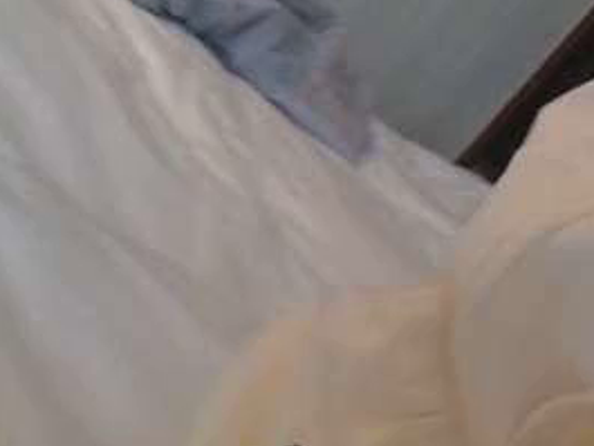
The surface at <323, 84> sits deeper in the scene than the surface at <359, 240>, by 373 mm.
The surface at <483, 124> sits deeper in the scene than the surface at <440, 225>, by 2740 mm.
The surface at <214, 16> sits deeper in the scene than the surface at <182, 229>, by 488 mm.
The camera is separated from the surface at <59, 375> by 375 mm.
